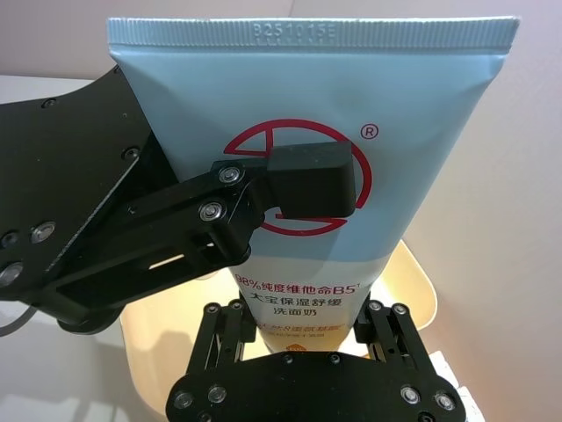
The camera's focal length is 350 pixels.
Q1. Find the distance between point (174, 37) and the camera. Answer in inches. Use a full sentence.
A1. In camera coordinates, point (174, 37) has a depth of 2.5 in.

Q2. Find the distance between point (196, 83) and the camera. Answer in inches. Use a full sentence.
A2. In camera coordinates, point (196, 83) has a depth of 2.8 in.

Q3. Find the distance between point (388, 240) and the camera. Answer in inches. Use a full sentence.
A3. In camera coordinates, point (388, 240) has a depth of 4.0 in.

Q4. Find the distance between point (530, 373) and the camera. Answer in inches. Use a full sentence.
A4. In camera coordinates, point (530, 373) has a depth of 13.0 in.

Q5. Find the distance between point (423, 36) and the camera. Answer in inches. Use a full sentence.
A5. In camera coordinates, point (423, 36) has a depth of 2.4 in.

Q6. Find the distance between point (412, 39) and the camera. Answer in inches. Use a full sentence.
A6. In camera coordinates, point (412, 39) has a depth of 2.5 in.

